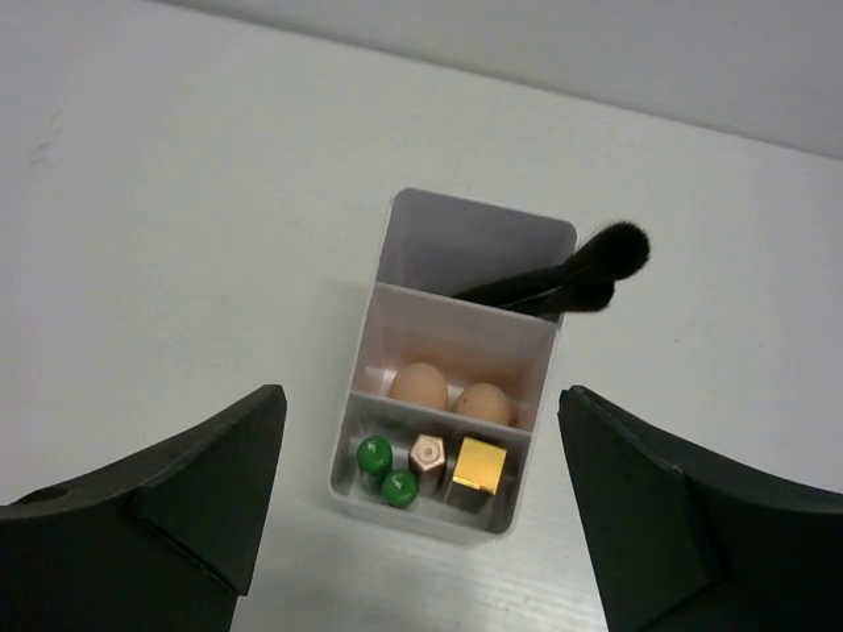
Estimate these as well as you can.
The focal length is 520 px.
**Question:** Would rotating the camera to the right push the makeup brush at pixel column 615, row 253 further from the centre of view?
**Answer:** No

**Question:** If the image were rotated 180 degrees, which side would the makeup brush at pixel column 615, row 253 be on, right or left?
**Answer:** Left

